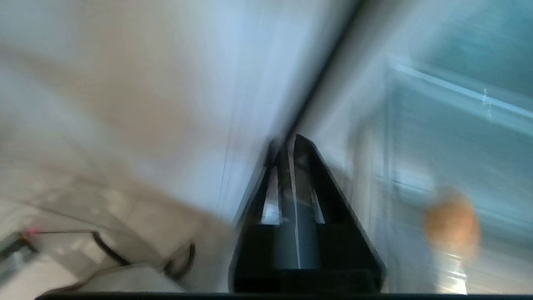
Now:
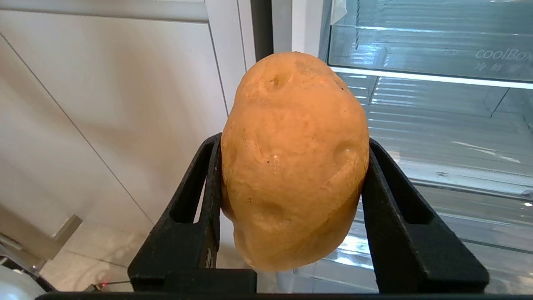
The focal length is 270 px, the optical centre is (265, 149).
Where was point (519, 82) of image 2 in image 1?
out of view
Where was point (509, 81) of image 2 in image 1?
out of view
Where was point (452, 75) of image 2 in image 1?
out of view
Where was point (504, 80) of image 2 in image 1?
out of view
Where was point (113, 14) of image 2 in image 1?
out of view
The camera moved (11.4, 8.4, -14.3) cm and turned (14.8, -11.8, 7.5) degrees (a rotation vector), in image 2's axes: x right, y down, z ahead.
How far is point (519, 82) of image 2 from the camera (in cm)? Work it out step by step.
In image 1: out of view, so can't triangulate
Depth ≈ 37.1 cm
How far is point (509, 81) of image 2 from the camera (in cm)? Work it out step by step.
In image 1: out of view, so can't triangulate
Depth ≈ 37.2 cm
